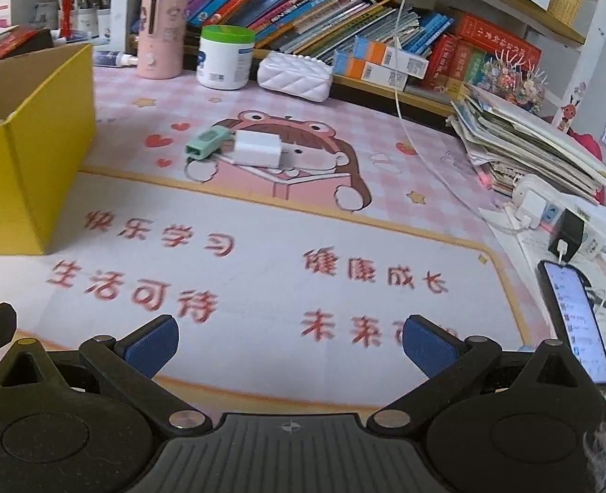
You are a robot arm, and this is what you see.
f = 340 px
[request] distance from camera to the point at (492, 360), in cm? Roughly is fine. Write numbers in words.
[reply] Eight centimetres.
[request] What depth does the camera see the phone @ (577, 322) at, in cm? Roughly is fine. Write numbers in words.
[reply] Twenty-eight centimetres.
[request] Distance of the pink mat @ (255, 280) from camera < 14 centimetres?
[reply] No.
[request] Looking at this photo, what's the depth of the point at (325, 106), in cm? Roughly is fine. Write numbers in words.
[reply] Fifty-seven centimetres.
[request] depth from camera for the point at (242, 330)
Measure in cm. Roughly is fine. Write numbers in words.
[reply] Twenty-three centimetres.
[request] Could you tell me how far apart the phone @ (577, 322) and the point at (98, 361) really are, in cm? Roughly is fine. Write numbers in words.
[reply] Forty-one centimetres.
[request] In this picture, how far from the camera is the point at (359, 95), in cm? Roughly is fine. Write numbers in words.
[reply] Sixty-three centimetres.
